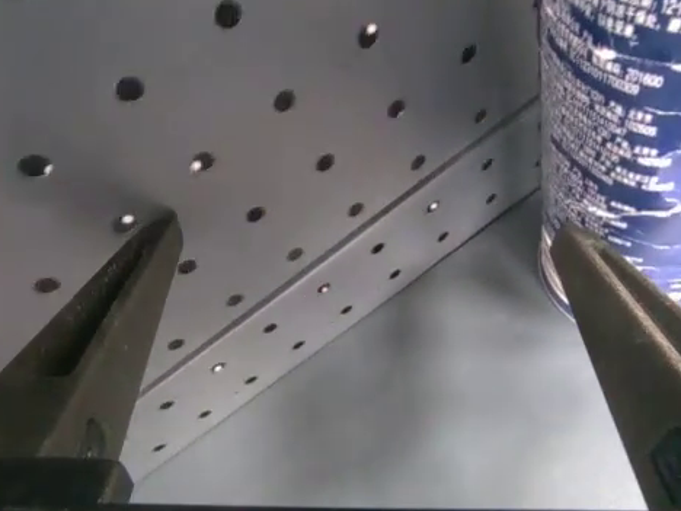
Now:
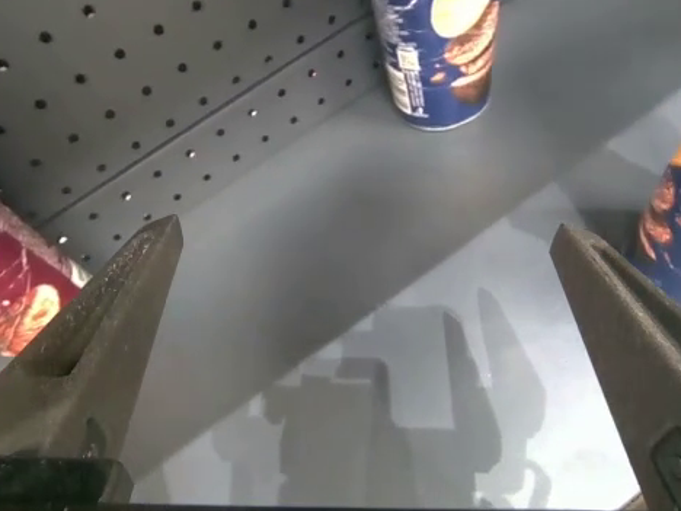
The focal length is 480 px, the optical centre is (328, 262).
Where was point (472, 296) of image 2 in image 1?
out of view
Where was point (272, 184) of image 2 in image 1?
[362, 389]
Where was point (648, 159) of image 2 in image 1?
out of view
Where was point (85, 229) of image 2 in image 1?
hidden
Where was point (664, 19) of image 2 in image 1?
out of view
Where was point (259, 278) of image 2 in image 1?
out of view
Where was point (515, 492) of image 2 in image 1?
out of view
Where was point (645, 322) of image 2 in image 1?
on the gripper
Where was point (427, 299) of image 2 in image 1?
out of view
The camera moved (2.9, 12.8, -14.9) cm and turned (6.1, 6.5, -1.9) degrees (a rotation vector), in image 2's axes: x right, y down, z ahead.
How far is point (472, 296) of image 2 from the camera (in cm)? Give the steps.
In image 1: out of view, so can't triangulate
Depth by eye ≈ 26.2 cm
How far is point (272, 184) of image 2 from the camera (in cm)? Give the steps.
In image 1: (362, 389)
Lens distortion: small
Without the rotation = (362, 389) rotated by (-6.1, -6.5, 1.9) degrees = (302, 446)
Parallax in y = 446 − 184 = 262 px
Pixels from centre = 446 − 262 = 184 px
Depth = (focal length × move down − pixels from centre × move ahead) ÷ parallax = (480 × 12.8 − 184 × (-14.9)) ÷ 262 = (6144 − (-2741.6)) ÷ 262 = 8885.6 ÷ 262 = 33.9 cm
